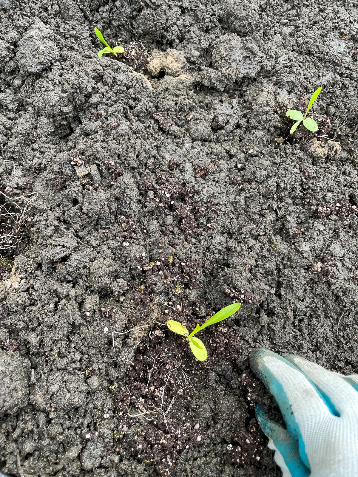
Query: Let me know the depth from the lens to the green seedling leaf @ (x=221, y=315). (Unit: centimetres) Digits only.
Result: 22.8
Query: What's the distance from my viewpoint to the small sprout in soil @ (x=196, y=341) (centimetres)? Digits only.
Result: 23.3
